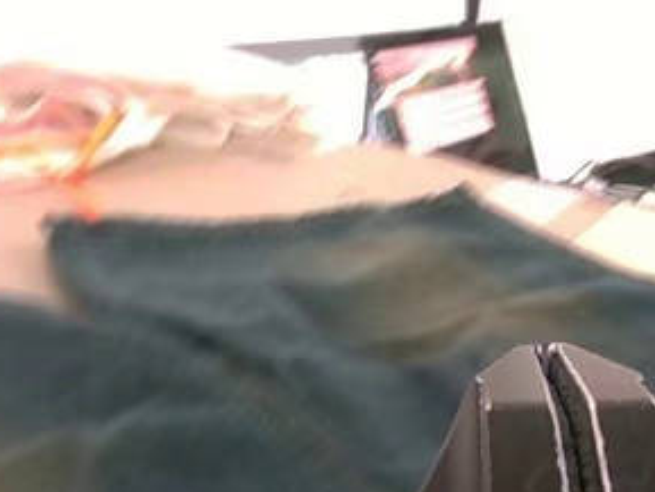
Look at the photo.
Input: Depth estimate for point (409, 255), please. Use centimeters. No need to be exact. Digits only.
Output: 49
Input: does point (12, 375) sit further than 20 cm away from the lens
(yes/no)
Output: Yes.
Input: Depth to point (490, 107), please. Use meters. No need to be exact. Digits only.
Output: 1.17
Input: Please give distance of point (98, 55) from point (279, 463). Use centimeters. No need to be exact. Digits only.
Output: 46
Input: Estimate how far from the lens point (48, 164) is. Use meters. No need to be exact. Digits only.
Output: 0.57
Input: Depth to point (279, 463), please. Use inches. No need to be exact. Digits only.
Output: 12
